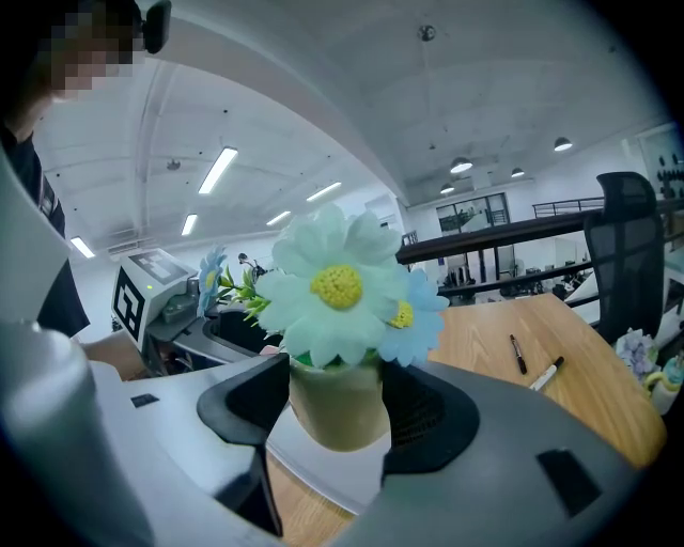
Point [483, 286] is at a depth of 54.7 centimetres.
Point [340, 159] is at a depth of 421.2 centimetres.
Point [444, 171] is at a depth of 489.4 centimetres.
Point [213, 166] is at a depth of 172.3 centimetres.
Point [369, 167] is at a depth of 212.0 centimetres.
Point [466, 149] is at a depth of 359.5 centimetres.
